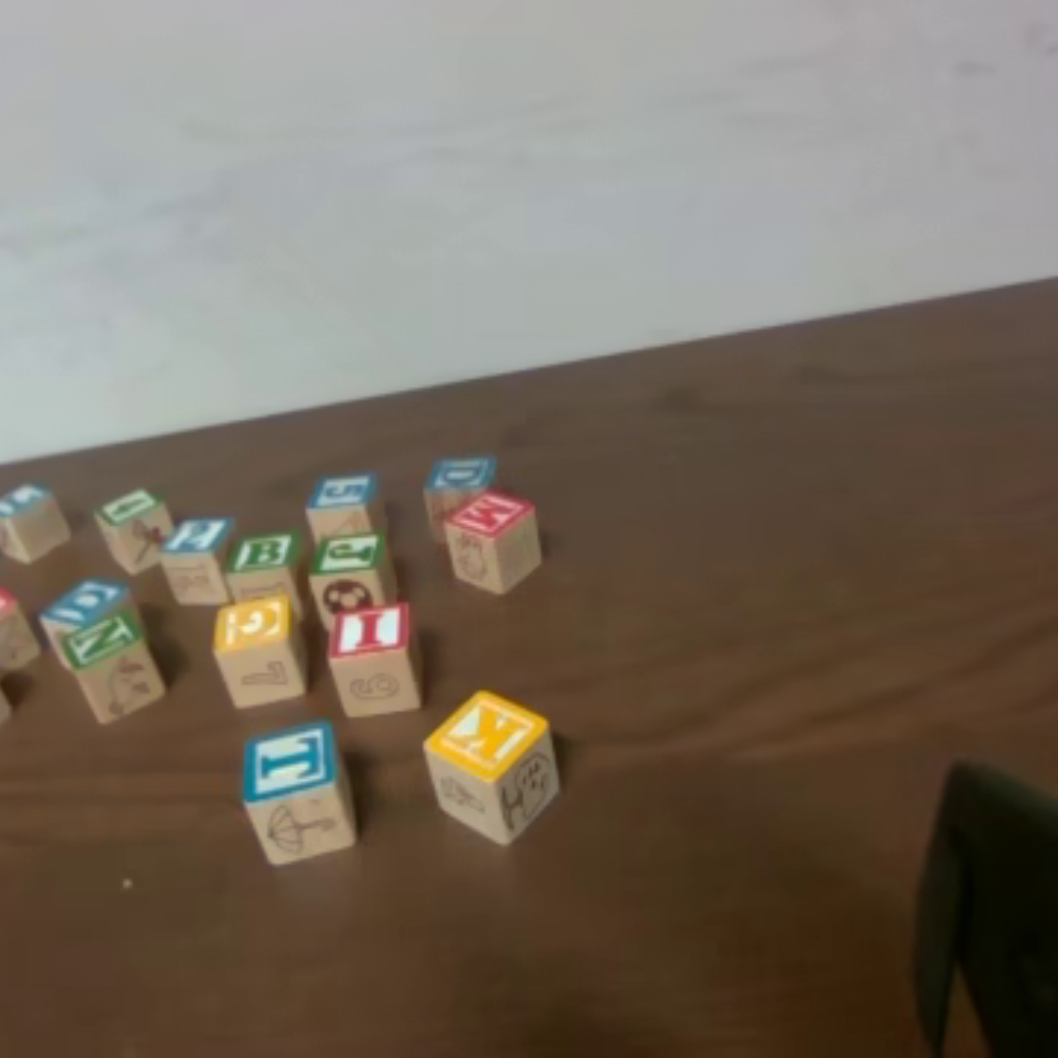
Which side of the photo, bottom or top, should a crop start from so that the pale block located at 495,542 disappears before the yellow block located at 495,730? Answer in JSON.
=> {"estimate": "top"}
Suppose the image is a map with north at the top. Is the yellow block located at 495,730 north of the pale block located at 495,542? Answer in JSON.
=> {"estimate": "no"}
